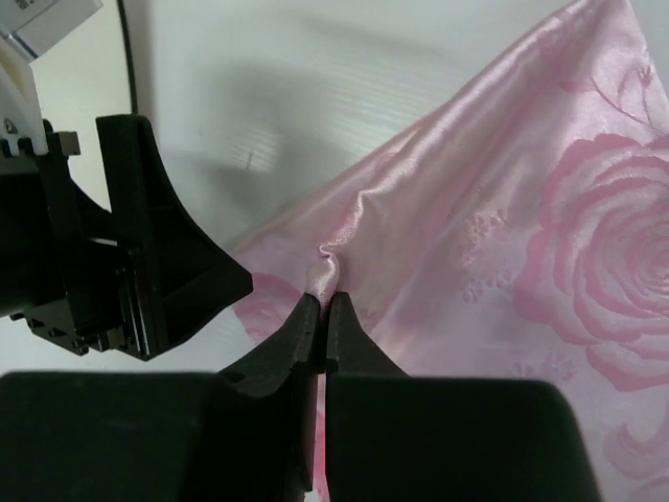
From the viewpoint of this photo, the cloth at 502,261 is 9.5 inches away.
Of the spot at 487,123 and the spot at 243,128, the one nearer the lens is the spot at 487,123.
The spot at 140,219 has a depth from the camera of 6.3 inches.
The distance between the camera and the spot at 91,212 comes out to 8.7 inches.
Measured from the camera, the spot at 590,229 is 8.9 inches away.
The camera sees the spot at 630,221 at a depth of 8.7 inches.
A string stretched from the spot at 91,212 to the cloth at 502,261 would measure 9.1 inches.
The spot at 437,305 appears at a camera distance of 10.0 inches.
